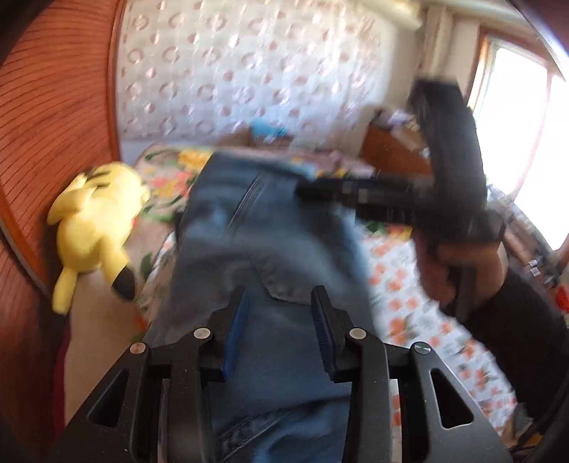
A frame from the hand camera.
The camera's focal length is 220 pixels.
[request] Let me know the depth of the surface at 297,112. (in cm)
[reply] 166.0 centimetres
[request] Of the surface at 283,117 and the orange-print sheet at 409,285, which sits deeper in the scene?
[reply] the surface at 283,117
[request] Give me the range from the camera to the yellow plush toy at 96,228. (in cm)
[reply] 35.1 centimetres
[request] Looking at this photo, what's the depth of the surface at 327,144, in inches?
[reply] 74.9 inches
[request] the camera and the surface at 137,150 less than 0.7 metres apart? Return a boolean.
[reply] false
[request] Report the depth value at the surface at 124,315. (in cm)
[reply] 36.5 centimetres
